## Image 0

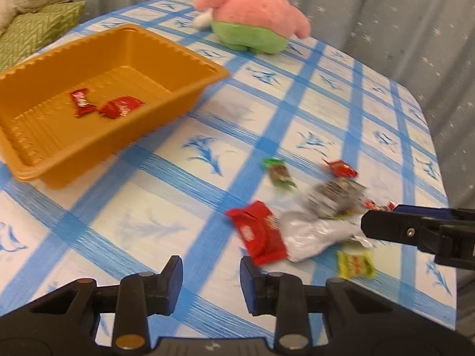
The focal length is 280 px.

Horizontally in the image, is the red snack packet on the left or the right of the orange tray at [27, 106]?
right

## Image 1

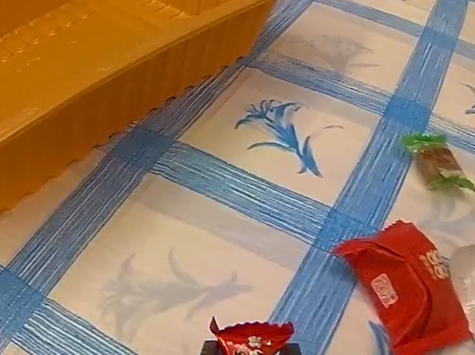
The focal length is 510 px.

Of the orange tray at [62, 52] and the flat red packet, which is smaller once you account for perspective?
flat red packet

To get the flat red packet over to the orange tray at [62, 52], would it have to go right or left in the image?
left

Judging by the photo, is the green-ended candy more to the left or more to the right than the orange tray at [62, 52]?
right

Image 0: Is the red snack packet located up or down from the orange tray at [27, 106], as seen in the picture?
down

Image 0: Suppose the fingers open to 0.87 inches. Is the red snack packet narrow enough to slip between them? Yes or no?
No.

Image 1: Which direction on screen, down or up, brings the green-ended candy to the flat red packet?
down

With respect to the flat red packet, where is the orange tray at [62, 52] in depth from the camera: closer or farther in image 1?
farther

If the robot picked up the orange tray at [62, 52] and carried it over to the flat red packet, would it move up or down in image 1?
down

